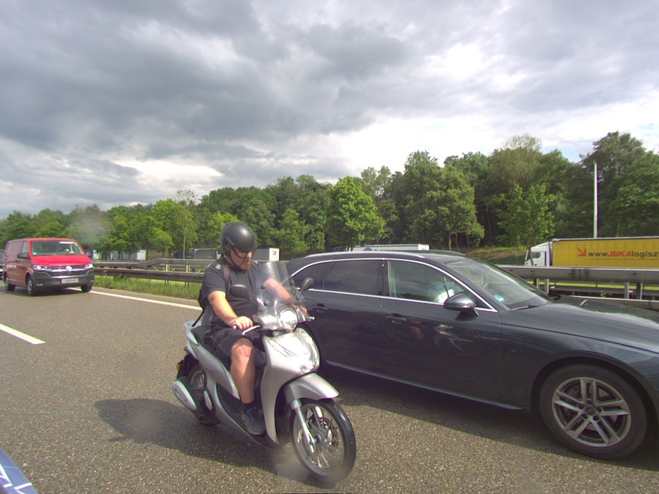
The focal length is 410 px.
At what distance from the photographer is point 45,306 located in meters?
10.9

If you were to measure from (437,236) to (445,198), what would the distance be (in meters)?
5.15

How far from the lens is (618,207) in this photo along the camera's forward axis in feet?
147

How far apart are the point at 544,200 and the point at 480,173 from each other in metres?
39.5

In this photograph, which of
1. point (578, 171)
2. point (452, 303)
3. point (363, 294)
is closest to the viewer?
point (363, 294)

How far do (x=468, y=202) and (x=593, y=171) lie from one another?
48.1ft

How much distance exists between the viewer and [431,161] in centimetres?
7985

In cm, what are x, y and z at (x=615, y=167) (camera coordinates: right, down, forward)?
(3344, -899, 4917)

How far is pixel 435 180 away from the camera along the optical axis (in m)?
59.9

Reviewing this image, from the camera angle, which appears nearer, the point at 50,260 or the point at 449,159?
the point at 50,260

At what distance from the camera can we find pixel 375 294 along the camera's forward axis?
4.17m

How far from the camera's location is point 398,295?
4819 millimetres

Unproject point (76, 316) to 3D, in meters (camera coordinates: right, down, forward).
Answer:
(-5.79, 1.55, 9.23)

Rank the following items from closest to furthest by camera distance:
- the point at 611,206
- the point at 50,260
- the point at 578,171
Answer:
the point at 50,260
the point at 611,206
the point at 578,171

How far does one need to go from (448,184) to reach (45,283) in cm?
5371

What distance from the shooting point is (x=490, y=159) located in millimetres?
70922

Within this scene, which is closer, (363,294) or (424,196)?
(363,294)

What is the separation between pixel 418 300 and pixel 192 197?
70.9 m

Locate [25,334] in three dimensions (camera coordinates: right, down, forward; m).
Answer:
(-5.46, 1.52, 7.21)

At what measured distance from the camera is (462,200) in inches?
2257

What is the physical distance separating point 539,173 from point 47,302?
61.4 meters

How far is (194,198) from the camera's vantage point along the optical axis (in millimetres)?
70894

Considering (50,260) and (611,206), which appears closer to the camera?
(50,260)
